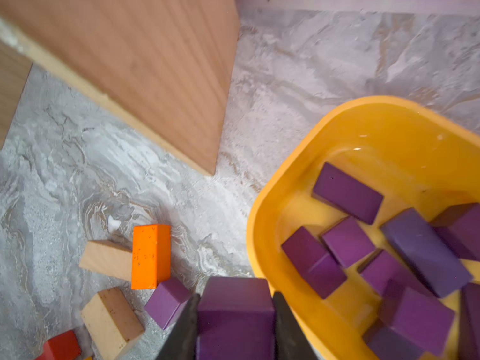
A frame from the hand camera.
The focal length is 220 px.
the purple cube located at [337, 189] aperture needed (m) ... 0.030
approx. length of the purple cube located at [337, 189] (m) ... 0.060
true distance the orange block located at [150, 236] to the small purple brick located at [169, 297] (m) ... 0.059
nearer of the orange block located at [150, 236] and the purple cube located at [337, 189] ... purple cube
